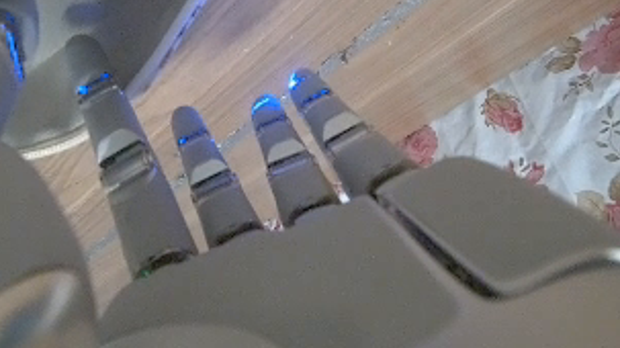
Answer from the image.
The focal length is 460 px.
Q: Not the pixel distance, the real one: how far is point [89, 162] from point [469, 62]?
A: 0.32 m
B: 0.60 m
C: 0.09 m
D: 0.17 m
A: A
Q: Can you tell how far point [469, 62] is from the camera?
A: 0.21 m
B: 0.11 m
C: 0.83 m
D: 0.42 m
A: D
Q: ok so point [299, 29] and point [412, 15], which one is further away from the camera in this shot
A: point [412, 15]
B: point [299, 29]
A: A
